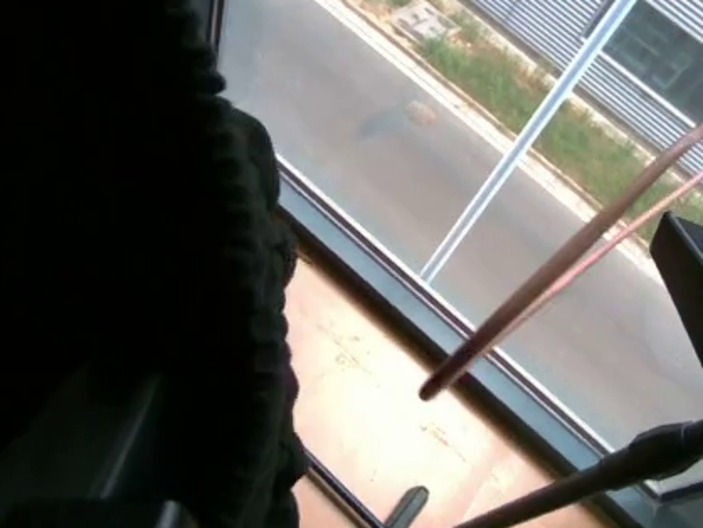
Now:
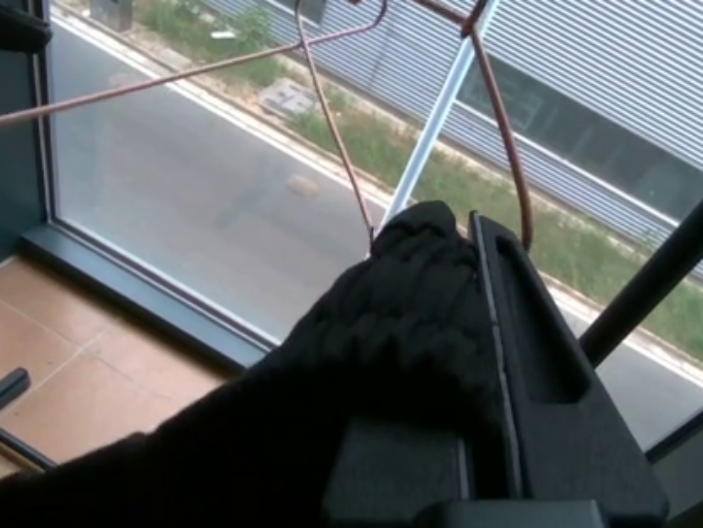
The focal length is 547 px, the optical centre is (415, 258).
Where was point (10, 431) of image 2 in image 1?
hidden
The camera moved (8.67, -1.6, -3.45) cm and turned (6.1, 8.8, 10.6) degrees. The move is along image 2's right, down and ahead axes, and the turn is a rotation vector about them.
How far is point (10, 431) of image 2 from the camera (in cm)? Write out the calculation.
Match in image 1: hidden, so can't triangulate
Estimated depth ≈ 89.6 cm
